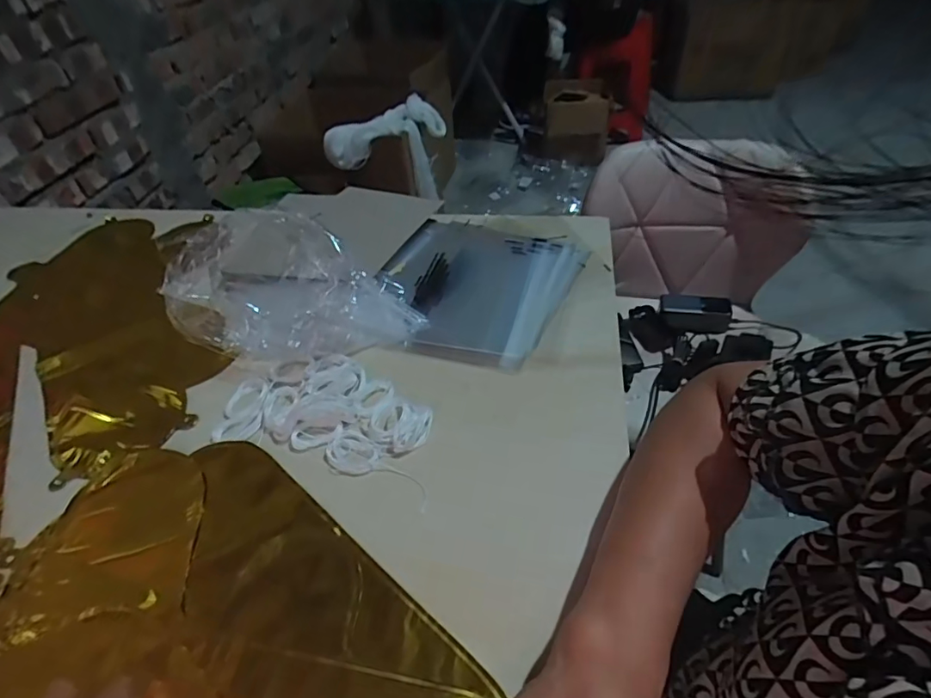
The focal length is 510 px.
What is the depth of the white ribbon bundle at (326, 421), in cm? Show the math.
Opposite edges: (211, 434), (425, 504)
Actual span ~ 20.8 cm
Span in the image = sqrt((425 - 211)**2 + (504 - 434)**2) = 225 px
Depth = focal length * actual span / span in the image = 510 * 20.8 / 225 = 47.1 cm
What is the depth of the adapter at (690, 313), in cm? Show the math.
Opposite edges: (658, 312), (731, 317)
Actual span ~ 14.4 cm
Span in the image = sqrt((731 - 658)**2 + (317 - 312)**2) = 73 px
Depth = focal length * actual span / span in the image = 510 * 14.4 / 73 = 100.6 cm
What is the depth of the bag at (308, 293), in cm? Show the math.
Opposite edges: (170, 320), (427, 320)
Actual span ~ 26.0 cm
Span in the image = 427 - 170 = 257 px
Depth = focal length * actual span / span in the image = 510 * 26.0 / 257 = 51.6 cm
